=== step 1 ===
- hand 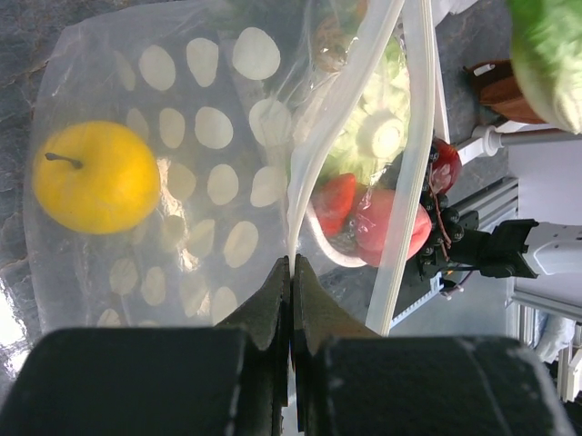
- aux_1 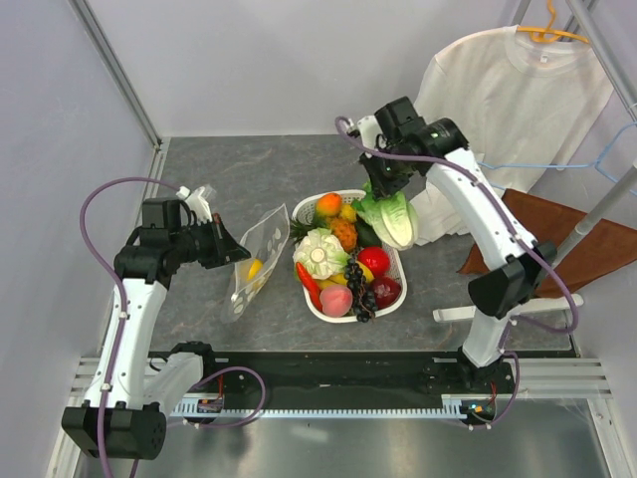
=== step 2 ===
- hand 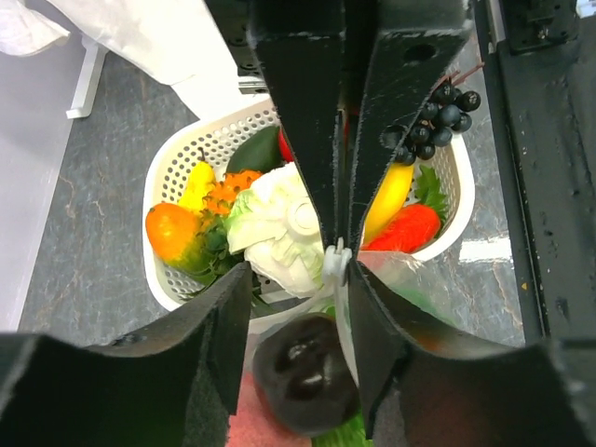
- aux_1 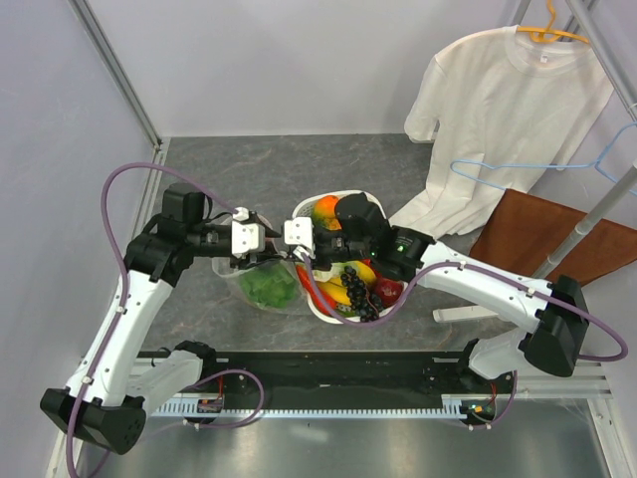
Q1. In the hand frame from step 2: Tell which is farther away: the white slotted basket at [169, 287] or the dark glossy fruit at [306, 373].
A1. I'd go with the white slotted basket.

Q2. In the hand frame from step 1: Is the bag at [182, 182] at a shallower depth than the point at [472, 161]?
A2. Yes.

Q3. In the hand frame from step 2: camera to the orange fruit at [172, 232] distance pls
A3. The depth is 0.393 m.

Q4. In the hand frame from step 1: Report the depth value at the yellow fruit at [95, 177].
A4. 0.240 m or so.

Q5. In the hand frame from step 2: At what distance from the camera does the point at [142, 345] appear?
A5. About 0.067 m.

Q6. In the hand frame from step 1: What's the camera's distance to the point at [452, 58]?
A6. Roughly 0.577 m.

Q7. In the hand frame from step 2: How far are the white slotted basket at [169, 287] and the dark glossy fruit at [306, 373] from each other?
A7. That's roughly 0.281 m.

